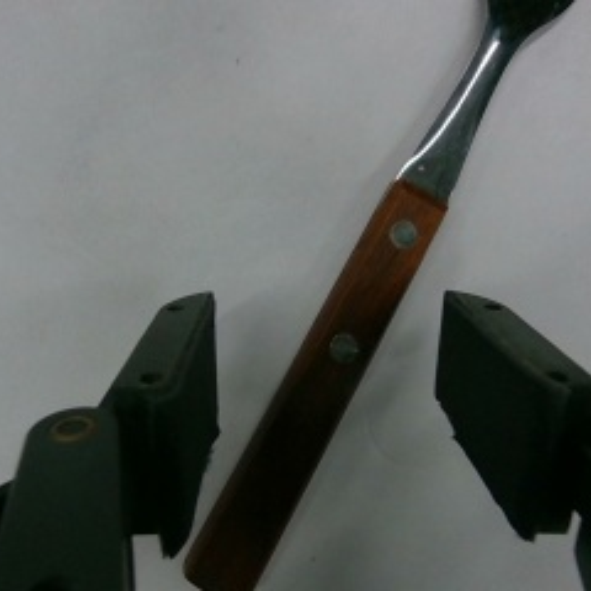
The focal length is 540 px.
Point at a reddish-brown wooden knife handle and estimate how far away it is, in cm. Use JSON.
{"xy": [247, 520], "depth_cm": 10.2}
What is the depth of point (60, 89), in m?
0.118
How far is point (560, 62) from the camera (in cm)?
12.0
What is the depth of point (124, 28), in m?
0.117
